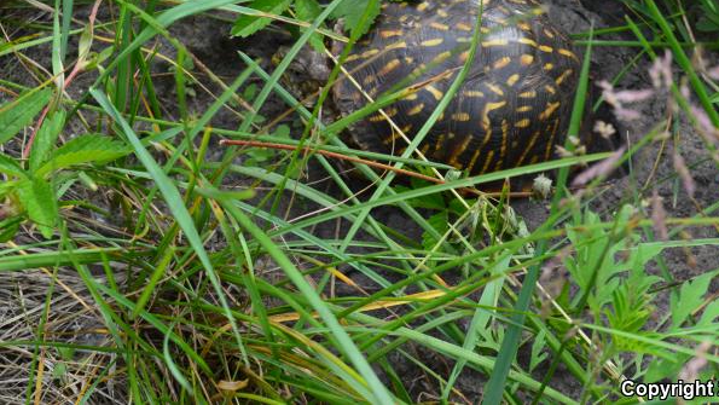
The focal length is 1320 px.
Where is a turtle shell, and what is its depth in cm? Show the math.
Position in the image: (490, 88)
Endpoints: (342, 71), (574, 84)
Span in the image = √((574 − 342)² + (84 − 71)²) = 232 px
Actual span ≈ 13.2 cm
Depth = focal length × actual span / span in the image = 1320 × 13.2 / 232 = 75.1 cm
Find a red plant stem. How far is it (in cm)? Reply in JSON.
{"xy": [67, 80], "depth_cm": 56.8}
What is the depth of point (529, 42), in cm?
75.1
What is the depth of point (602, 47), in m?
0.800
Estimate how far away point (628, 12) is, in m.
0.785
